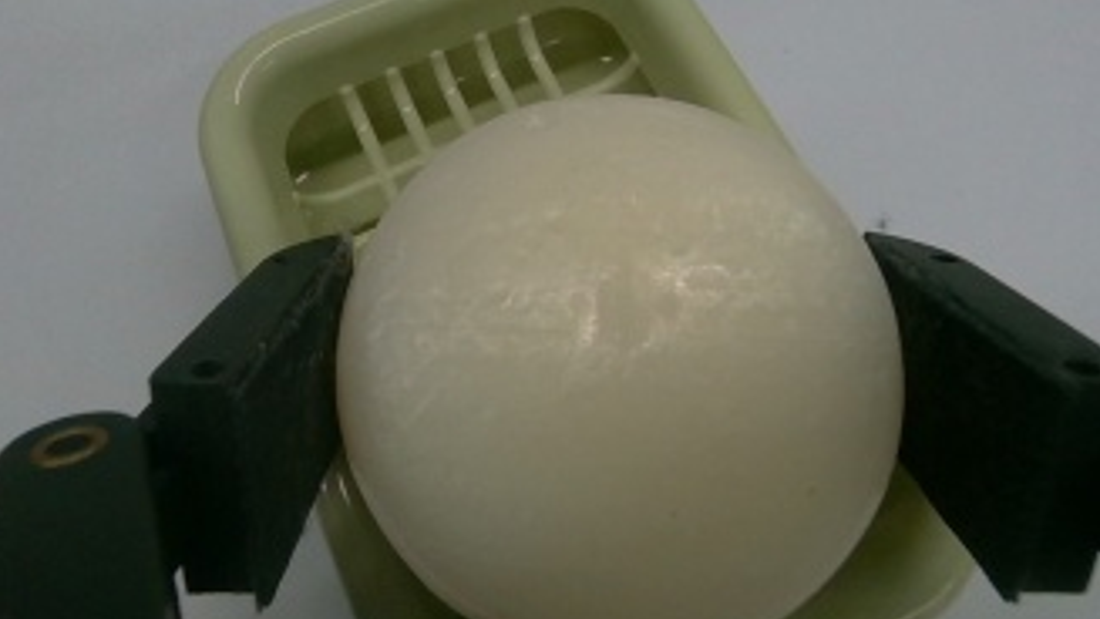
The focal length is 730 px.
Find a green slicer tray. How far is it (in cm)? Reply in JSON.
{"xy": [556, 15], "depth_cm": 13.6}
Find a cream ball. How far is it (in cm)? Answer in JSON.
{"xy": [624, 388], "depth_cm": 7.0}
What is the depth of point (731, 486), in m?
0.070
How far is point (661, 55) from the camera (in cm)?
12.6
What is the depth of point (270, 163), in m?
0.121
